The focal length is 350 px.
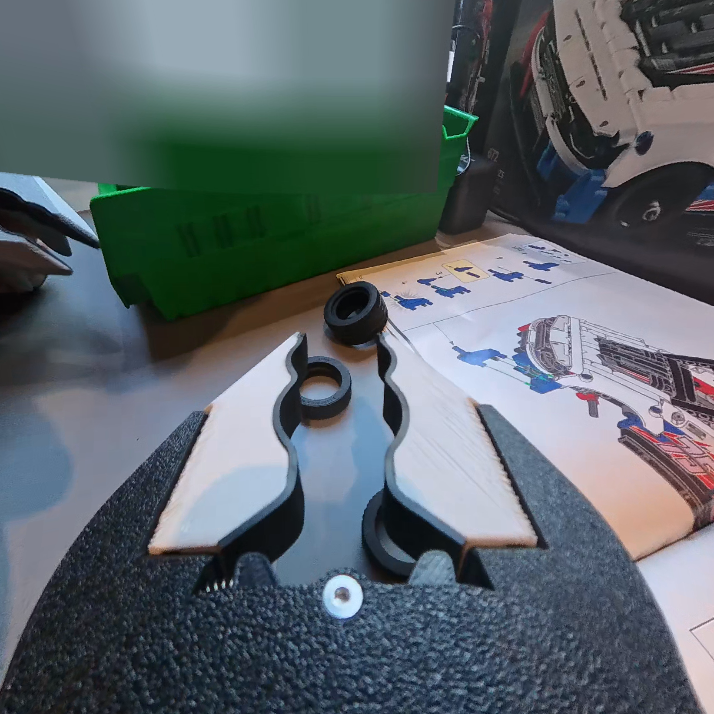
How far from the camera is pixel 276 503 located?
0.221 feet

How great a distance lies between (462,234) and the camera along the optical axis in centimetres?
36.8

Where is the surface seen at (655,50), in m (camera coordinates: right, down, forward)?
(0.190, -0.195, 0.240)

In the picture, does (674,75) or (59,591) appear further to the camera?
(674,75)

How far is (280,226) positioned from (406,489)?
0.238m

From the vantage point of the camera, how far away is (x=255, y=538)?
0.208ft

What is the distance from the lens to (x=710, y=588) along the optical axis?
136 millimetres

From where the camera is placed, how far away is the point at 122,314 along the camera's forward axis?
0.931 feet

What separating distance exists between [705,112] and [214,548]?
0.340 meters

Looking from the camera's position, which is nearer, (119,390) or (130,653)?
(130,653)

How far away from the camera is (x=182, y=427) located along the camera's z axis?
8.6cm

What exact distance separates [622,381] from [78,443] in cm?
30.9

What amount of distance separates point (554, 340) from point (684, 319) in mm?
81

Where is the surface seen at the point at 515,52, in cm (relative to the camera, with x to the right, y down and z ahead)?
(13.8, -26.8, 32.7)

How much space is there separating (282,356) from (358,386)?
4.73 inches

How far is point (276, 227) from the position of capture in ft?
0.863

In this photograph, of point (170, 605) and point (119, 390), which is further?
point (119, 390)

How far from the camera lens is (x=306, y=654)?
4.4 centimetres

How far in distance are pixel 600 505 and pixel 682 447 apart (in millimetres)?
52

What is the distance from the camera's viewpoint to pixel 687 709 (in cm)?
4.4

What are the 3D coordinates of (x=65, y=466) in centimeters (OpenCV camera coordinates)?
(-16.8, 6.3, 19.2)
